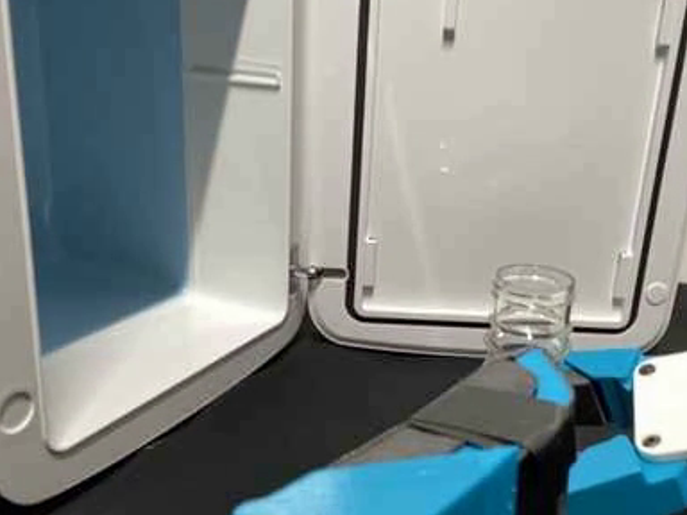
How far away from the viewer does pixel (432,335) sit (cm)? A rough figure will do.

56 centimetres

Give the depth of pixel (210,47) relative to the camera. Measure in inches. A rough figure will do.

21 inches

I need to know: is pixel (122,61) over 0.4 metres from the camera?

Yes

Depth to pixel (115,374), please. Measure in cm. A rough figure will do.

46 centimetres

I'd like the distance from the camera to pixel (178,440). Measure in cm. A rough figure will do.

45 centimetres

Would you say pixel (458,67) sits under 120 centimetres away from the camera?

Yes

